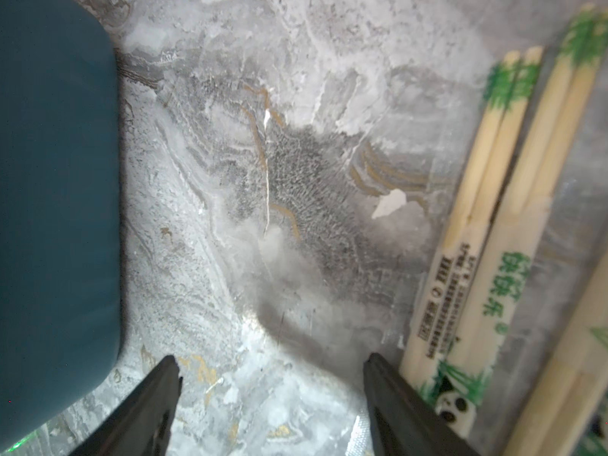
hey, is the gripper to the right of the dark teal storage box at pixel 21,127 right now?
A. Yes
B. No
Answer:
A.
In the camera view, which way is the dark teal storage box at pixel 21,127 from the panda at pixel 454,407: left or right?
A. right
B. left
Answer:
B.
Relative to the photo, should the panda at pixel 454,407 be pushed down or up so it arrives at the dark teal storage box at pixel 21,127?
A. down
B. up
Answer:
B.
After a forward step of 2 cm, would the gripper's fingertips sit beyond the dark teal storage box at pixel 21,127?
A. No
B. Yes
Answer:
A.
